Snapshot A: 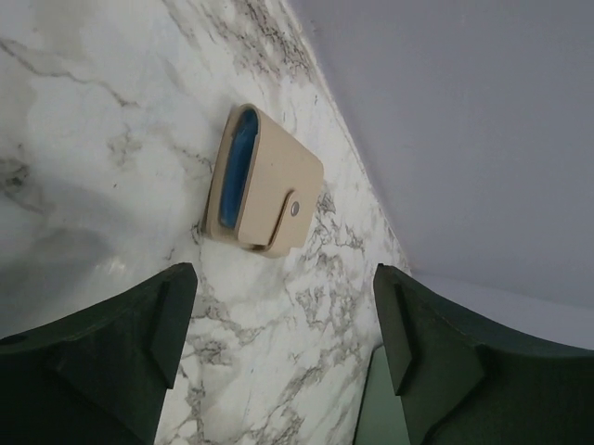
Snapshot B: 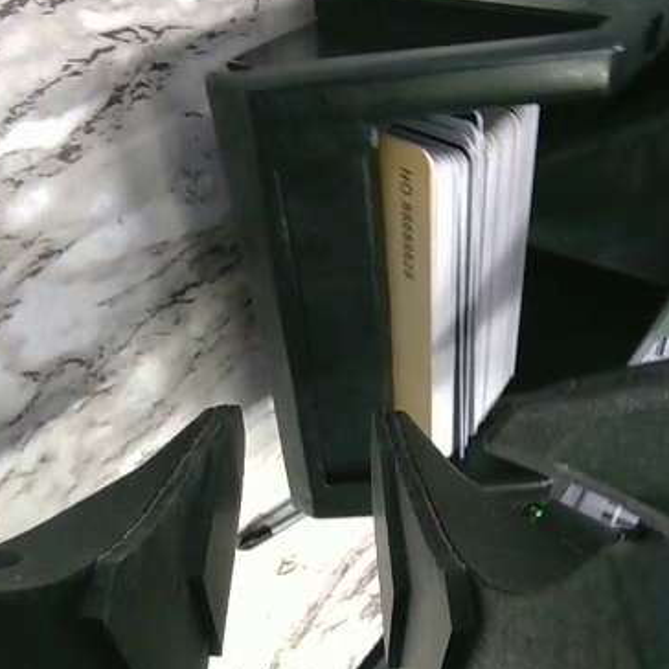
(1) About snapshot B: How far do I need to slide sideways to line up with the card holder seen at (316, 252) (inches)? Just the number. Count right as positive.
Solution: 0.1
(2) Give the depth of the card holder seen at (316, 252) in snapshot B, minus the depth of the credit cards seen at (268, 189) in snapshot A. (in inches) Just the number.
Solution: -2.8
